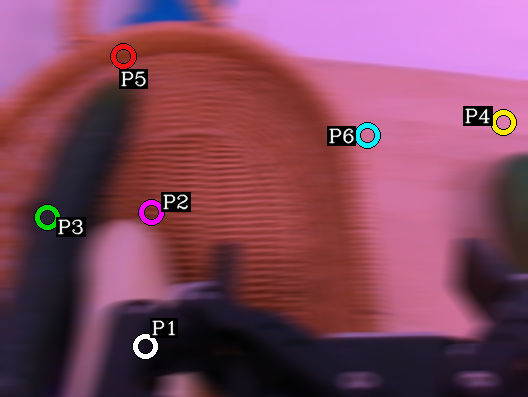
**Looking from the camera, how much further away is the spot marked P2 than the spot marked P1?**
25.3 cm

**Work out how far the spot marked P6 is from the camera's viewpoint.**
36.5 cm

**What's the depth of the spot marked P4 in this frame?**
35.2 cm

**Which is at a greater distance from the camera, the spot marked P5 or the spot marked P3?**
the spot marked P5

